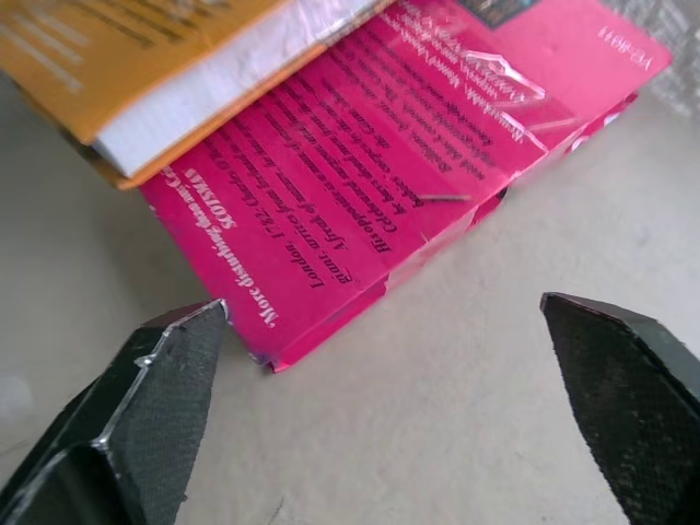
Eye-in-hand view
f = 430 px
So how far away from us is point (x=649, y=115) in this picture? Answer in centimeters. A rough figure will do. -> 20 cm
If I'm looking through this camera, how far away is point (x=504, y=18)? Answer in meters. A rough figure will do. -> 0.19 m
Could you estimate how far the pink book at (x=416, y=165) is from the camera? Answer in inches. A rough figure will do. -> 7 in
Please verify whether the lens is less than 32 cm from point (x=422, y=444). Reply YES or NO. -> YES
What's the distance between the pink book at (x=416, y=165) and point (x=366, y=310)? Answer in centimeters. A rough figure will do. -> 6 cm
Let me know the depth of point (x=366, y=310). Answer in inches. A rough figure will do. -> 7 in
